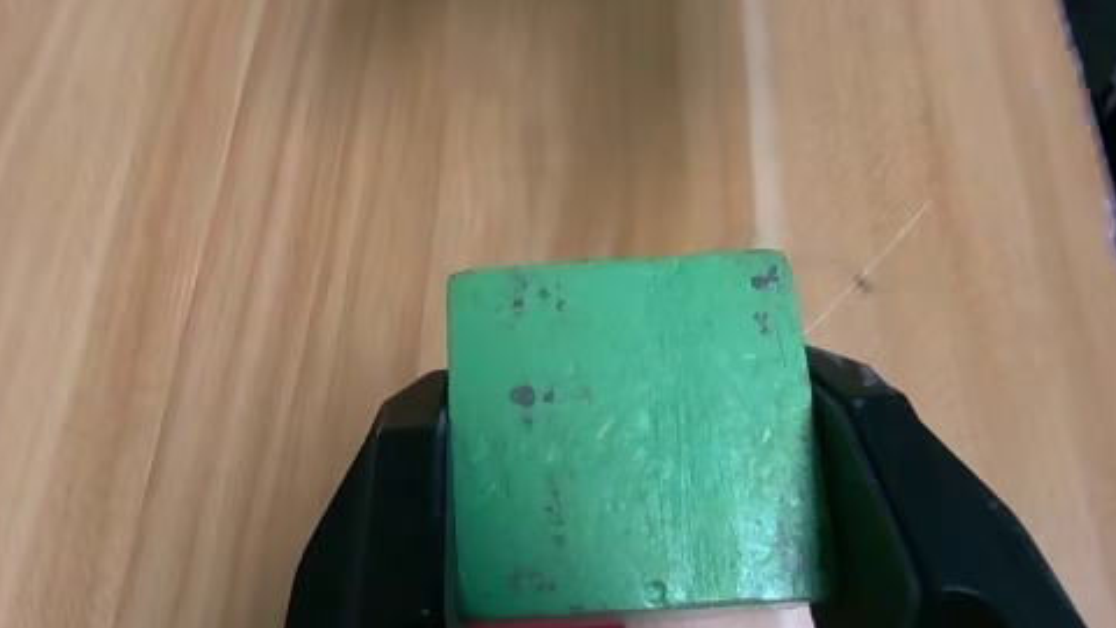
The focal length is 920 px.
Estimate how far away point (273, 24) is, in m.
0.260
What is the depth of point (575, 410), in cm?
10.2
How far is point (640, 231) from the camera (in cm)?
23.0
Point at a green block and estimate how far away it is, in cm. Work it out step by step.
Location: (635, 431)
Edge pixels: (449, 448), (813, 423)
Size in the image = √((813 − 449)² + (448 − 423)²) = 365 px
Actual size ≈ 4.0 cm
Distance = focal length × actual size / size in the image = 920 × 4.0 / 365 = 10.1 cm
